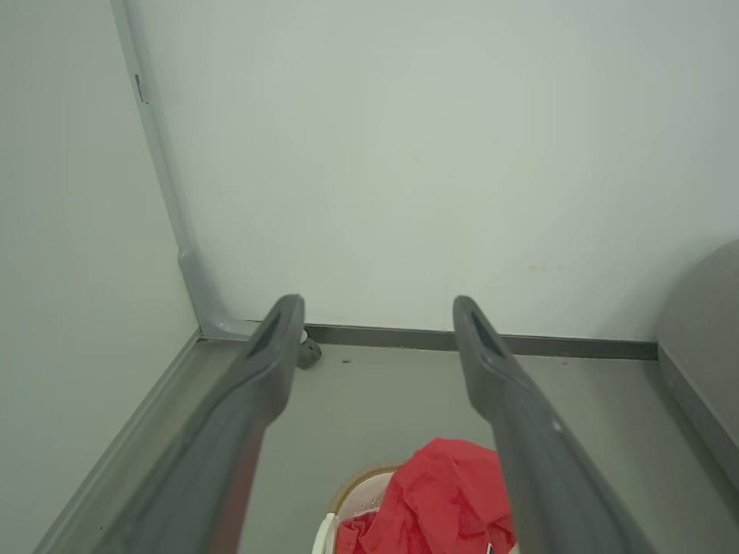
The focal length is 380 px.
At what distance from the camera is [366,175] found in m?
0.60

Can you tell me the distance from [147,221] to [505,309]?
0.63 m

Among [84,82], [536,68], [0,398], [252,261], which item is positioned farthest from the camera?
[252,261]

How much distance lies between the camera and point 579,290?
2.212ft

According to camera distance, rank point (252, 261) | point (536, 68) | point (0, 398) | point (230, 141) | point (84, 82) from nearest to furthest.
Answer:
1. point (0, 398)
2. point (84, 82)
3. point (536, 68)
4. point (230, 141)
5. point (252, 261)

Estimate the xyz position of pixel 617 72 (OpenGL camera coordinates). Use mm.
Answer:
(337, 278, -495)

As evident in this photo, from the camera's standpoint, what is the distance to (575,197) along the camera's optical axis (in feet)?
1.93

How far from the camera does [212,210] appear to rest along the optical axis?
0.65m

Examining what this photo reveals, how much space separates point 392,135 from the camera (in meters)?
0.56

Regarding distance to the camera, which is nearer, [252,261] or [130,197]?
[130,197]

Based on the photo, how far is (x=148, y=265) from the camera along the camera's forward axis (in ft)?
1.88

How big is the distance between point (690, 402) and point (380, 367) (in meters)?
0.53

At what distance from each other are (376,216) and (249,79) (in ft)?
0.91

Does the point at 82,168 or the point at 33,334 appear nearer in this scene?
the point at 33,334

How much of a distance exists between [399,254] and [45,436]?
54.8 cm

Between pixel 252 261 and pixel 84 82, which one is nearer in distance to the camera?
pixel 84 82

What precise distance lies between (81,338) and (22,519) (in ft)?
0.68

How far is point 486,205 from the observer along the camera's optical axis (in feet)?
2.00

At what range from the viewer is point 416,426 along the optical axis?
2.026ft

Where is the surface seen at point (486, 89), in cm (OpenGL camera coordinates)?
(16.4, 26.3, -52.2)

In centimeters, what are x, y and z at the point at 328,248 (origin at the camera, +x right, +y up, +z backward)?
(-7.3, 5.2, -67.3)

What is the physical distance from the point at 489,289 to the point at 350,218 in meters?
0.29

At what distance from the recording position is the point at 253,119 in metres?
0.57
